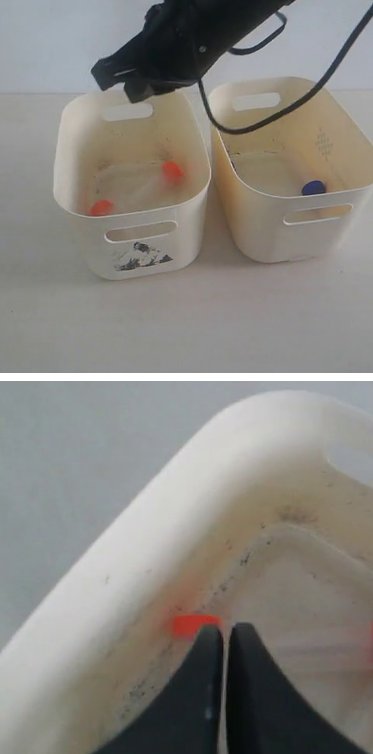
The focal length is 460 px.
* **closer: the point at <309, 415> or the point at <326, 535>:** the point at <309, 415>
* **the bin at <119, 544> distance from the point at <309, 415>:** 12.6 cm
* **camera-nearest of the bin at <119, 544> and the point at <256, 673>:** the point at <256, 673>
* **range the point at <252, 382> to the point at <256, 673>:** 38.4 cm
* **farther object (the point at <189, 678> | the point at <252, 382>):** the point at <252, 382>
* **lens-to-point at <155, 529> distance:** 26.7 cm
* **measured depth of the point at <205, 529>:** 31.6 cm
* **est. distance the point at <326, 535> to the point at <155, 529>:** 15.1 cm
